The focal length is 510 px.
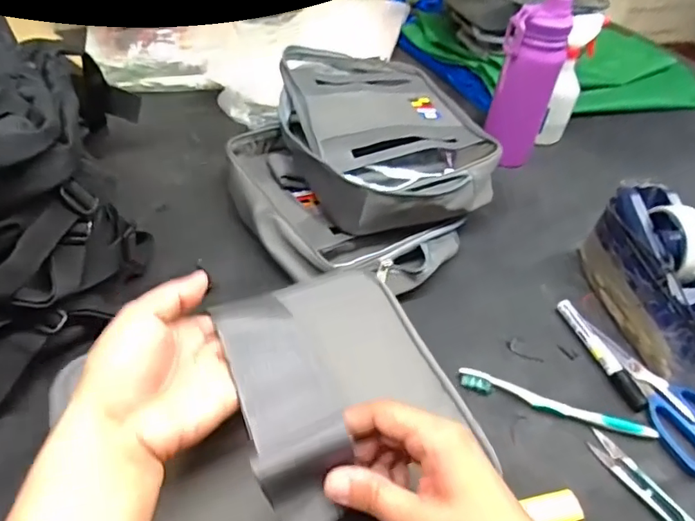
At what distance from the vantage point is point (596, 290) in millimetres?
594

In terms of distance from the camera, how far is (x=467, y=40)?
3.225 feet

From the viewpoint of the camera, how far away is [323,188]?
1.914ft

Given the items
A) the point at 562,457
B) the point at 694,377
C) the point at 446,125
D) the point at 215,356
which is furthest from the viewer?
the point at 446,125

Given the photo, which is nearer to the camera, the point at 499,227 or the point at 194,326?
the point at 194,326

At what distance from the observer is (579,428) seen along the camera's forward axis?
468mm

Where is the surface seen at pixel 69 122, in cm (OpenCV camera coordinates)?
(-25.2, -12.5, 46.4)

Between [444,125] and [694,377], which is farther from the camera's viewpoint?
[444,125]

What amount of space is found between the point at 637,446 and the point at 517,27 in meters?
0.509

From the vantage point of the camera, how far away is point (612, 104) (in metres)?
1.105

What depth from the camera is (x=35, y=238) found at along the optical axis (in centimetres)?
41.3

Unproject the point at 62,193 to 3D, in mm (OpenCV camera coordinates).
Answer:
(-239, -56, 428)

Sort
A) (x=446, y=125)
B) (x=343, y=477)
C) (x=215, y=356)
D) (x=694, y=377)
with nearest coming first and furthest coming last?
(x=343, y=477) → (x=215, y=356) → (x=694, y=377) → (x=446, y=125)

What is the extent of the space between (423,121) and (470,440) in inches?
18.99

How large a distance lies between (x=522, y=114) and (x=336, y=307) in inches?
18.76

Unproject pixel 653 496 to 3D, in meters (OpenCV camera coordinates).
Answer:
(0.255, 0.197, 0.426)

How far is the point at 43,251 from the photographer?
0.422m

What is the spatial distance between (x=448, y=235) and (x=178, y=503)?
1.344ft

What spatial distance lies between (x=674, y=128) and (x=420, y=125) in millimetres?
683

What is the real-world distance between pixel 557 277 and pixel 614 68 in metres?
0.683

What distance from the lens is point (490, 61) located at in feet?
2.946

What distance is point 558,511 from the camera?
1.341ft

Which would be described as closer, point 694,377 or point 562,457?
point 562,457
